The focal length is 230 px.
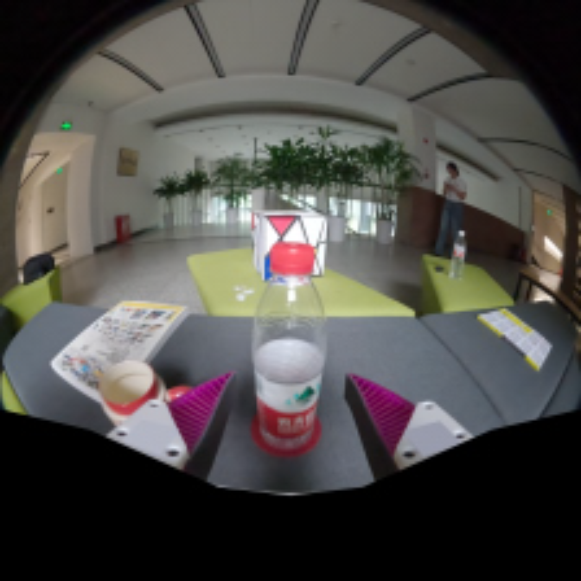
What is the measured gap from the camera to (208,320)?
0.501 metres

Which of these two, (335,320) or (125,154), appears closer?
(335,320)

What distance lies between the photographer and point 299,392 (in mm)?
180

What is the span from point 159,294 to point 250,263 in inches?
43.52

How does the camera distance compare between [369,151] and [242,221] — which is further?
[242,221]

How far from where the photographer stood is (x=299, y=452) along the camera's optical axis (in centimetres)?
21.6

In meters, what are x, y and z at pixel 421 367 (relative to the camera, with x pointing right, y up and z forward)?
(0.247, -0.146, 0.359)

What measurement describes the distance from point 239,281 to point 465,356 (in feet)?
2.218

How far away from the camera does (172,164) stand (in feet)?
18.307

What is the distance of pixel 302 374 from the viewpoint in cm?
17.3

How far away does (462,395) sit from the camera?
27.1 cm

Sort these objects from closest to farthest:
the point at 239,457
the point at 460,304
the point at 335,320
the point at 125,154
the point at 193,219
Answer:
the point at 239,457
the point at 335,320
the point at 460,304
the point at 125,154
the point at 193,219

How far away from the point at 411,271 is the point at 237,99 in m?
4.876

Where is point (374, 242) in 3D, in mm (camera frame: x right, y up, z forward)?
(1542, 868, 3920)

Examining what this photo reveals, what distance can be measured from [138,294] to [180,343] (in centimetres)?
155.0

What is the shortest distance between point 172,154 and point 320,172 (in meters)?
5.205

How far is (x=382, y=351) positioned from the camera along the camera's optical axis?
1.354ft

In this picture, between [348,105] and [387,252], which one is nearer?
[387,252]

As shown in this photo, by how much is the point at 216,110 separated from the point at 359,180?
12.910 ft

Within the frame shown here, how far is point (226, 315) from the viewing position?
55.3cm

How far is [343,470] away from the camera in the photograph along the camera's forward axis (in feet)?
0.625

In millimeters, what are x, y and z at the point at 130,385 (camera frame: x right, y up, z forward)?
(-180, -108, 189)

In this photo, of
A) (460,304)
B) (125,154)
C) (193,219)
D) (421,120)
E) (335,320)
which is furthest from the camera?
(193,219)
